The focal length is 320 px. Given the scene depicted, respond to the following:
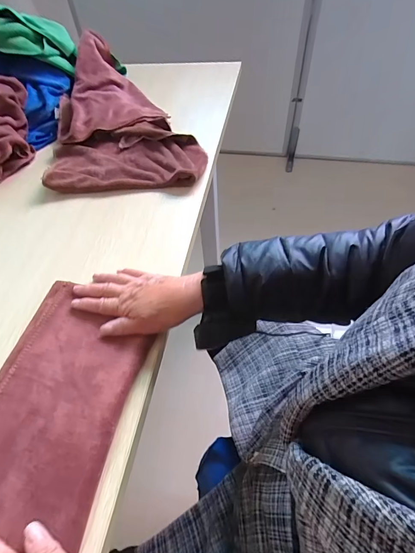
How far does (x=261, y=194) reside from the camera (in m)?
1.949

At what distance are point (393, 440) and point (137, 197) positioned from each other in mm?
519

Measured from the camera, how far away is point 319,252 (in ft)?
1.103

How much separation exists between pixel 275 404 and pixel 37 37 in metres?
0.934

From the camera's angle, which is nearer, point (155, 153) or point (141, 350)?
point (141, 350)

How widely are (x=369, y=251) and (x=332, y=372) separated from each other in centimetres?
18.9

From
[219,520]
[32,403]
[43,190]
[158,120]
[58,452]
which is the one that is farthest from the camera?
[158,120]

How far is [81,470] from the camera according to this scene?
288 millimetres

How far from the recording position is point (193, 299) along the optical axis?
0.353 metres

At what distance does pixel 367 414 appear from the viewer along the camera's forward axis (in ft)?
0.559

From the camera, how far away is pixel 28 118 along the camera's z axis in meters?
0.723

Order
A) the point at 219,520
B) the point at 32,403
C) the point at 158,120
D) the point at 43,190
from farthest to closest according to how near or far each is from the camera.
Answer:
the point at 158,120 > the point at 43,190 > the point at 219,520 > the point at 32,403

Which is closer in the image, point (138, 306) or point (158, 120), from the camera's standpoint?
point (138, 306)

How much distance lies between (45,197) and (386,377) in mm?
608

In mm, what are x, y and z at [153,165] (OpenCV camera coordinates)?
(-104, -207, 607)

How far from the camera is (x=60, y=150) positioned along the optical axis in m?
0.662

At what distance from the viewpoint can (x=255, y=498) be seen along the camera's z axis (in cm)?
34.1

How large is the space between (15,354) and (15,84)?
0.631m

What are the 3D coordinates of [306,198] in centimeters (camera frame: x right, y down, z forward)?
(61.1, -47.9, 204.6)

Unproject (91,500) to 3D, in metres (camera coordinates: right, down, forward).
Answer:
(-0.104, 0.200, 0.276)

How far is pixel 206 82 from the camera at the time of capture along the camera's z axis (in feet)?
3.526

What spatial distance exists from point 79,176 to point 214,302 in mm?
406

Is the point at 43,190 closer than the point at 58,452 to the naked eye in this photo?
No
